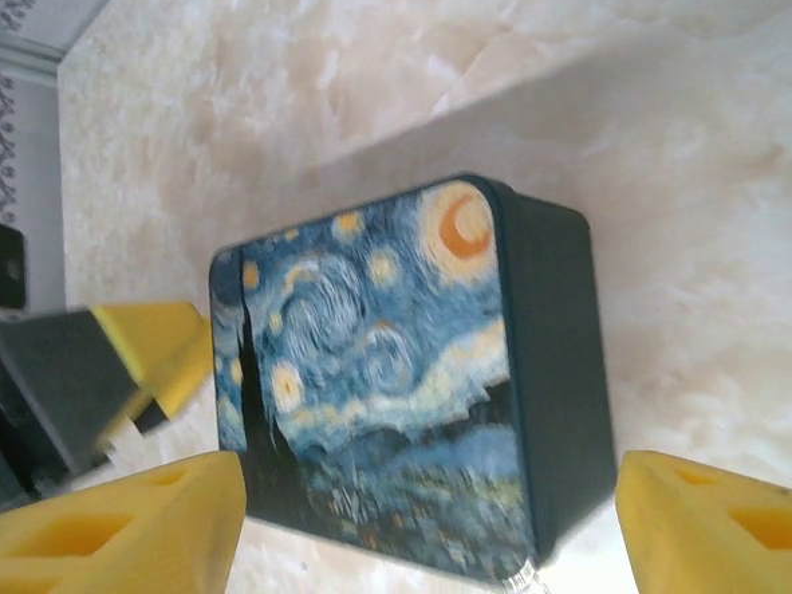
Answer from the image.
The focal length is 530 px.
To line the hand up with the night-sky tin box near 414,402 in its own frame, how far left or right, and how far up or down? left: 0.2 inches and down: 1.7 inches
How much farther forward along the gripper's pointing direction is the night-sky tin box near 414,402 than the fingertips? 2.9 inches
